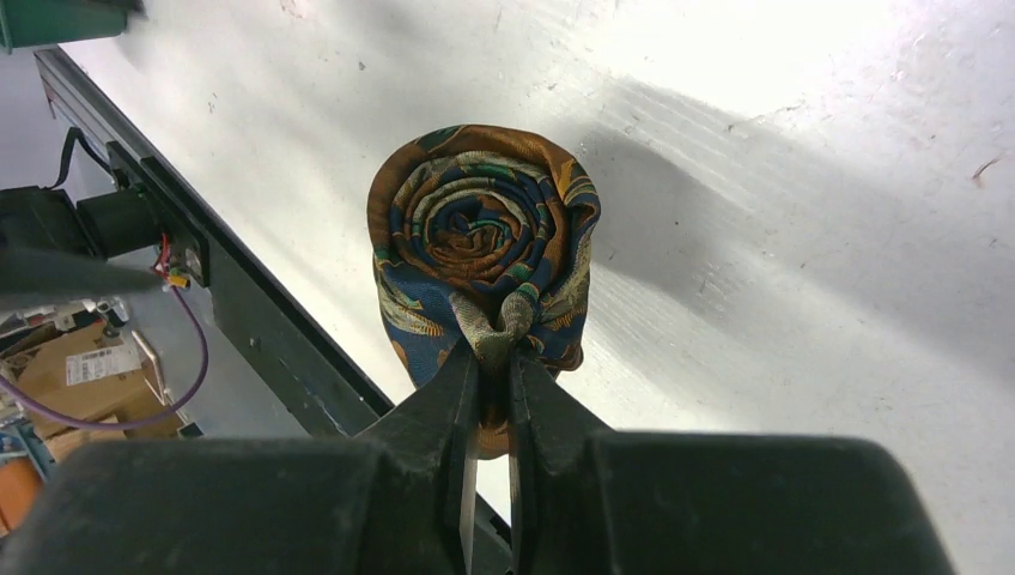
Does the fabric at 484,200 measure less than 140 millimeters from side to side? Write 1 for yes and 0 for no.
1
Find the depth of the fabric at 484,200. (in millimetres) Reply in plain English.
Approximately 152 millimeters.
